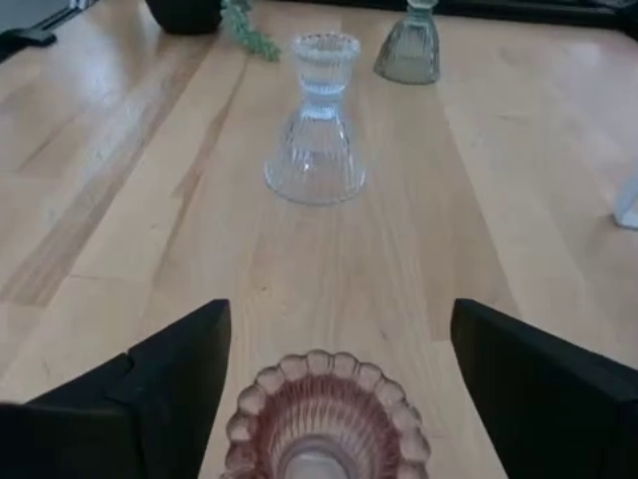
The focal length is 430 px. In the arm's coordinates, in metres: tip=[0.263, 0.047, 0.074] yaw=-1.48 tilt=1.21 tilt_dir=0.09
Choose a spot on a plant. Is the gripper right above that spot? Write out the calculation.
Plant: pixel (261, 45)
Going straight down, the gripper lands at: (318, 459)
Gap right in the picture ≈ -0.050 m
Gap up in the picture ≈ 0.413 m
Picture right, in the arm's axes = (cos(yaw), sin(yaw)) = (cos(-1.48), sin(-1.48)) = (0.091, -0.996)
Picture up, in the arm's axes = (-sin(yaw), cos(yaw)) = (0.996, 0.091)
Move = gap right * picture right + gap up * picture up = -0.050 * (0.091, -0.996) + 0.413 * (0.996, 0.091) = (0.407, 0.087) m
Target = tip + move = (0.263, 0.047) + (0.407, 0.087) = (0.670, 0.134) m
Length of the move = sqrt(0.407^2 + 0.087^2) = 0.416 m
Lined up (within 0.02 m)? 0.416 >= 0.02, so no
